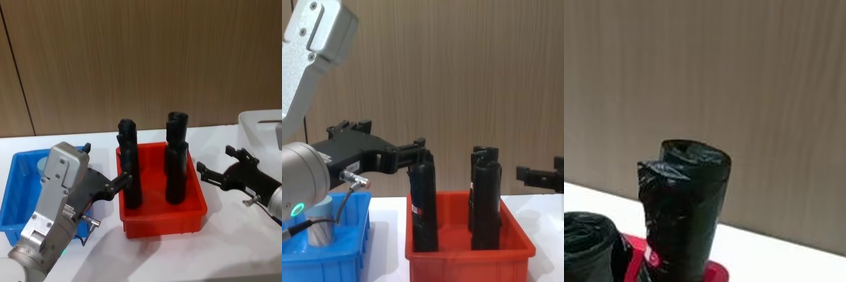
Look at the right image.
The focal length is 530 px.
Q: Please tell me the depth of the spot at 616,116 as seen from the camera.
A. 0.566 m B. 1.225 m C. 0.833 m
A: A.
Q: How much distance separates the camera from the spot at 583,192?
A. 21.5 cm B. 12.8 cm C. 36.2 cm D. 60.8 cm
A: D.
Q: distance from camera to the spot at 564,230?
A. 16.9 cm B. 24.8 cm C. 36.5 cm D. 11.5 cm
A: B.
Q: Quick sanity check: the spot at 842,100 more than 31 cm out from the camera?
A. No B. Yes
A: B.
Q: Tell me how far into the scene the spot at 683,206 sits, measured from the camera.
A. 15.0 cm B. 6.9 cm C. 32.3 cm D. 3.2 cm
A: C.
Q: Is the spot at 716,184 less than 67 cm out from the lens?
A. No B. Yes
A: B.
